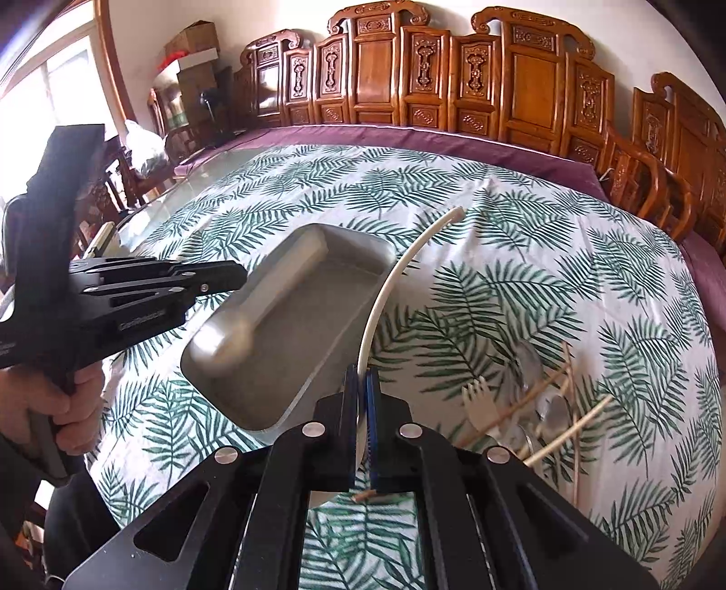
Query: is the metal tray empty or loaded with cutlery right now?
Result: empty
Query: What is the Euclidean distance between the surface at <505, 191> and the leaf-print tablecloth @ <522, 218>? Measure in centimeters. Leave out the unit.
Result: 8.5
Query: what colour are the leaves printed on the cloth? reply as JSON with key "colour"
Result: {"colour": "green"}
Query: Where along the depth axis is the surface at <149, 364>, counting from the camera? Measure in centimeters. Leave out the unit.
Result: 26.5
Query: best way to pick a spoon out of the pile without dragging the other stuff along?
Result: grip its handle, lift slowly straight up
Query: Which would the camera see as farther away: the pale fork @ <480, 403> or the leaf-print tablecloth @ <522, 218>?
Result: leaf-print tablecloth
